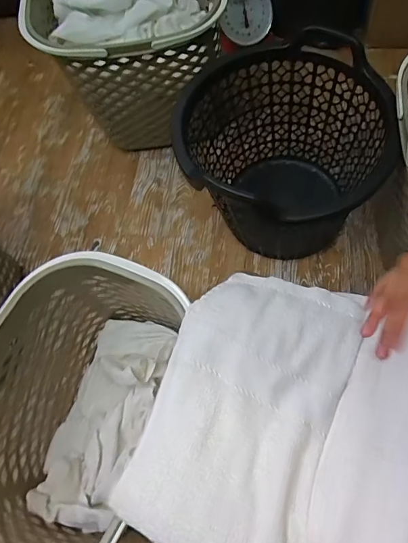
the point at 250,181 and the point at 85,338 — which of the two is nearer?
the point at 85,338

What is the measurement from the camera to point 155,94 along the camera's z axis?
1.025 m

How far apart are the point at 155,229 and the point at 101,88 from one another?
377 mm

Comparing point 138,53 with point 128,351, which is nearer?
point 128,351

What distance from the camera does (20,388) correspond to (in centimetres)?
78.8

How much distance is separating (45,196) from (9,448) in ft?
2.445

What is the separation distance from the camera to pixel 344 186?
1029 millimetres

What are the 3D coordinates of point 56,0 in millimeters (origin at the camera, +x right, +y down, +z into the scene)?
(-356, -676, 1013)

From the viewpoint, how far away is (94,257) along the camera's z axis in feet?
2.175

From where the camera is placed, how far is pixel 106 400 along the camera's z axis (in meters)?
0.853

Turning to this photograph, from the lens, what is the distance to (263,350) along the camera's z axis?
408 mm

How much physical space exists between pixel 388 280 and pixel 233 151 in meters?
0.759

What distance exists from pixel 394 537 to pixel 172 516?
19.1 cm

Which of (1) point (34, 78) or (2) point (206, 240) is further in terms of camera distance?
(1) point (34, 78)

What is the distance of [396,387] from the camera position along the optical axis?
343 mm

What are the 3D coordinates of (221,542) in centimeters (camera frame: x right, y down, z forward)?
(1.9, 23.9, 35.8)

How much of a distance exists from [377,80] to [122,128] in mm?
698

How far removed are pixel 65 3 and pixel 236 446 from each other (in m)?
1.098

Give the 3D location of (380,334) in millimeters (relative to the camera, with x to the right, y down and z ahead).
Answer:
(185, 66, 387)

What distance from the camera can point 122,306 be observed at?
835 mm

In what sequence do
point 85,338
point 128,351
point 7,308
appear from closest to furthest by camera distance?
point 7,308 < point 128,351 < point 85,338

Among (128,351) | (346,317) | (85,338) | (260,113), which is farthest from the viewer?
(260,113)

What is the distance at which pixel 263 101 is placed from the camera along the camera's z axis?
3.214ft
